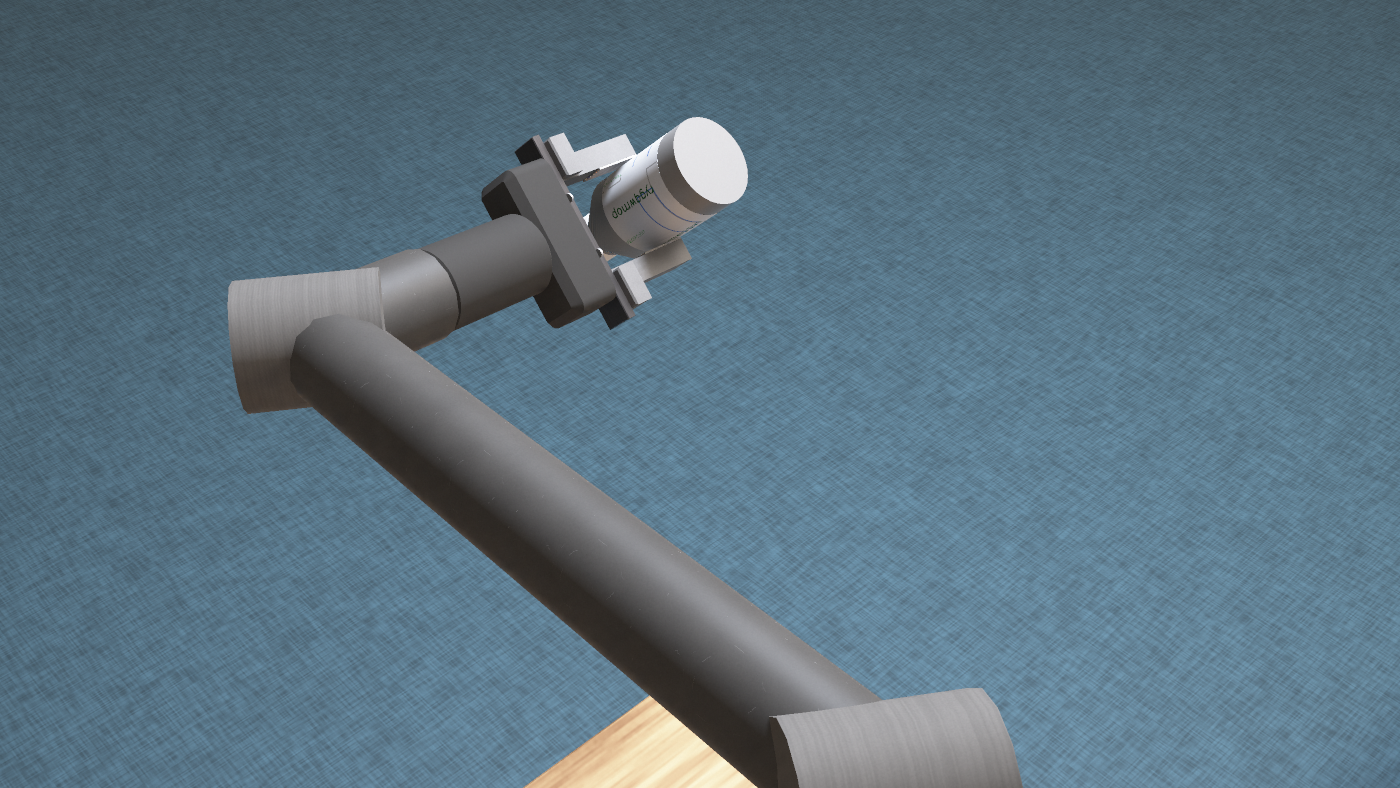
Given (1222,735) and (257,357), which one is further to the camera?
(1222,735)

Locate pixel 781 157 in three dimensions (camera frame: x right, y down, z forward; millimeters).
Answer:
(145, -422, 2734)

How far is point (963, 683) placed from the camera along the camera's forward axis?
6.044ft

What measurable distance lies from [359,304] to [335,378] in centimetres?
4.6

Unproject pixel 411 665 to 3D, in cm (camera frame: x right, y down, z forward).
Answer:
(-34.8, 32.7, 184.9)

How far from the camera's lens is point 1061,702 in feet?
5.982

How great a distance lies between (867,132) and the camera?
9.199 feet

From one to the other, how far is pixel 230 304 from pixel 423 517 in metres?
1.369

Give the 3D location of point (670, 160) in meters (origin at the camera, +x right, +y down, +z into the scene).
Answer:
(-0.016, -0.127, 0.834)

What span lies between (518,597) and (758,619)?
1.441 meters

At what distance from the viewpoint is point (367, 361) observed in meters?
0.664

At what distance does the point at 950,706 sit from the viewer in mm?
480

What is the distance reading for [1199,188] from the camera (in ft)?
8.794

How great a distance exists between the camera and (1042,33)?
310.8 cm

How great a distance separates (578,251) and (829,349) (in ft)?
5.000

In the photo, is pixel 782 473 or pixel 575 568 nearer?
pixel 575 568

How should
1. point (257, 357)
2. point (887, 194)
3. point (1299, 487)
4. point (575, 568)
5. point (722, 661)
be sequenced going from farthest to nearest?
point (887, 194), point (1299, 487), point (257, 357), point (575, 568), point (722, 661)

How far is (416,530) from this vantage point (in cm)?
202.0

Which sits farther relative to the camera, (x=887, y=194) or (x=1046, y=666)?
(x=887, y=194)

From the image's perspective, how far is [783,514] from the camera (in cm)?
205.4

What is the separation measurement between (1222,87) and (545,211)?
244.9 centimetres

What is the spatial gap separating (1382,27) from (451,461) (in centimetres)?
305.5

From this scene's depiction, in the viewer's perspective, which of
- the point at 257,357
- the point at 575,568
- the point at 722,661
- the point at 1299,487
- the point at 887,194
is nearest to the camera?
the point at 722,661
